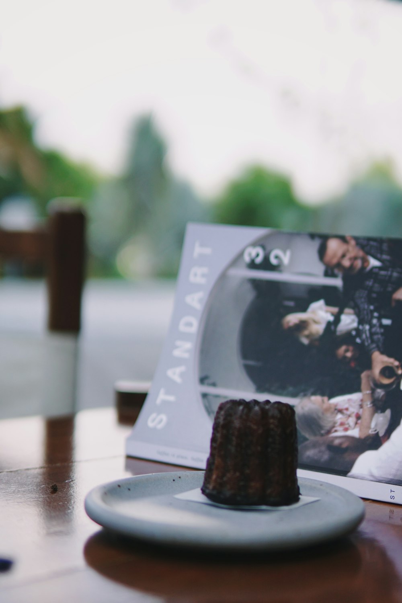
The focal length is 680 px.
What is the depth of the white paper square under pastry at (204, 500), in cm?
55.8
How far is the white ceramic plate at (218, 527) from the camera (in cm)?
51.2
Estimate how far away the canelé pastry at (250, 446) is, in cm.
53.8
